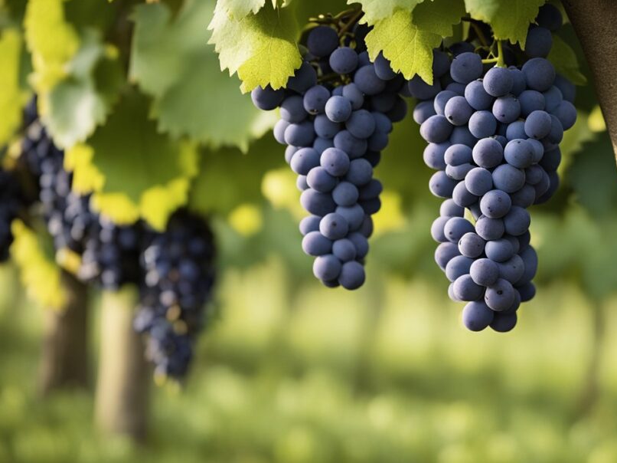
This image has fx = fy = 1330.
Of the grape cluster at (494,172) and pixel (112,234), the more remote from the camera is pixel (112,234).
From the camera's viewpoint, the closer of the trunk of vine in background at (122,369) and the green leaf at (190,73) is the green leaf.
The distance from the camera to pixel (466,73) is 34.9 inches.
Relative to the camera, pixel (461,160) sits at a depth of 34.7 inches.
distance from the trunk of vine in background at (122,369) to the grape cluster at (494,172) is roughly 42.3 inches
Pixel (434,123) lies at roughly 35.1 inches from the camera.
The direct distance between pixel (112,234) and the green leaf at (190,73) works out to 11.1 inches.
